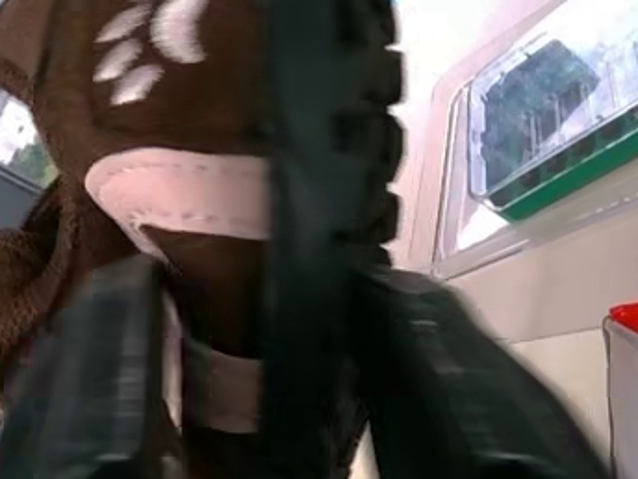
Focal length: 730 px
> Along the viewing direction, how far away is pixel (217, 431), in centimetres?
Approx. 10.8 cm.
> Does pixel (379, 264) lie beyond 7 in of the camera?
No.
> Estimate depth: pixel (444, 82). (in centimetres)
Approx. 54.0 cm.
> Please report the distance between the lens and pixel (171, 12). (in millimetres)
Approx. 101 mm.
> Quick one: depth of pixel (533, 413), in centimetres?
Approx. 7.4 cm.
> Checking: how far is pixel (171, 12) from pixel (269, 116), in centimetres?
Approx. 2.4 cm.
